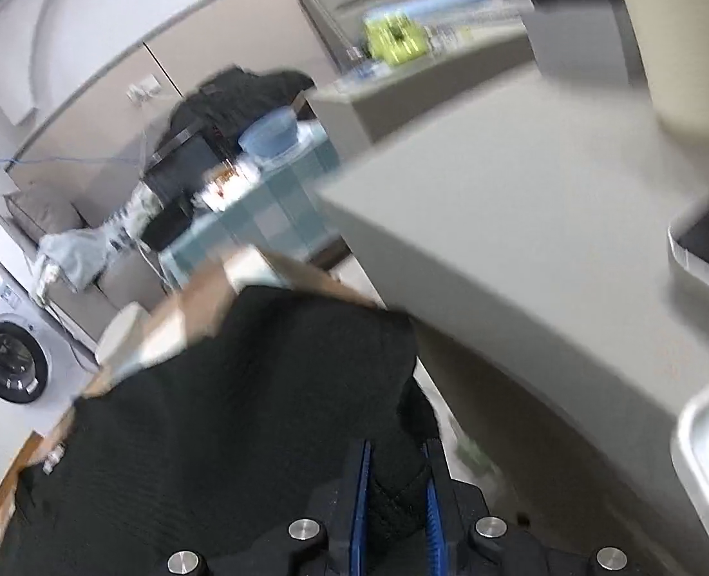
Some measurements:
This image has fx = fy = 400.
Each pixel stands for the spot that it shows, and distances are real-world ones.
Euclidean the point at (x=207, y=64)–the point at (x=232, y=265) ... 88.9 inches
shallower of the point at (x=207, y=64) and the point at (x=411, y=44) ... the point at (x=411, y=44)
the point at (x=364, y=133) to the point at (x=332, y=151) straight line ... 20.2 inches
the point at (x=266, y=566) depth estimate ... 2.4 inches
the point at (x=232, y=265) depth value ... 17.9 inches
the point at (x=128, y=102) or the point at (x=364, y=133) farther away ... the point at (x=128, y=102)
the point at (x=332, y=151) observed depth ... 42.5 inches
